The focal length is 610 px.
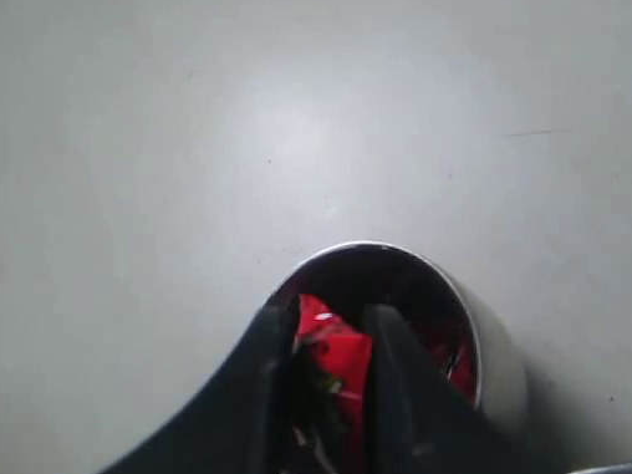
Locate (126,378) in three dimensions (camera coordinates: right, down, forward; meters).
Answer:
(-0.085, 0.063, 0.285)

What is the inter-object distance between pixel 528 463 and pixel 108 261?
0.904ft

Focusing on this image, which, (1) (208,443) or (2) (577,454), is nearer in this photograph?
(1) (208,443)

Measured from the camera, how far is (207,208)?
11.80 inches

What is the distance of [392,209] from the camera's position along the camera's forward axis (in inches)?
10.09

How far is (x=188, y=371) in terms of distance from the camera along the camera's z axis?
0.893 feet

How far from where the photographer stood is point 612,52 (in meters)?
0.237

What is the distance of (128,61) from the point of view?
1.193 feet

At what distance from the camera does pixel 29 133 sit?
37.8 cm

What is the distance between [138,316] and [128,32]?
0.603 ft

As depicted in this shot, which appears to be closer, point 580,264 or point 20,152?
point 580,264

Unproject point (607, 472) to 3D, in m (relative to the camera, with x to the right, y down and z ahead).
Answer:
(0.075, 0.060, 0.163)

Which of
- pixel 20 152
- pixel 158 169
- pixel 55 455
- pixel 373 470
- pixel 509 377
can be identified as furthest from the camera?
pixel 20 152

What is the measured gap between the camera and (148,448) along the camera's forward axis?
2.89 inches

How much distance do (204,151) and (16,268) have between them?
0.405 feet

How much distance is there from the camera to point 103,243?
32.0 centimetres

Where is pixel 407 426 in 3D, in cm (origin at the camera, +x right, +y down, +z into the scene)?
(1.1, 2.3, 7.8)

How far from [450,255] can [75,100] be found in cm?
25.5

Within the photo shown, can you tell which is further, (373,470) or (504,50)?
(504,50)

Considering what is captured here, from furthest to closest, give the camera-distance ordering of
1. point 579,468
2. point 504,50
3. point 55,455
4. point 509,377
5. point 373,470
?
point 55,455 > point 504,50 > point 579,468 > point 509,377 > point 373,470

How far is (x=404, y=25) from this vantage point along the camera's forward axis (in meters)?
0.286

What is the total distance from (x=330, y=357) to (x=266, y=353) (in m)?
0.011

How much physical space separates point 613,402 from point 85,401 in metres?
0.220
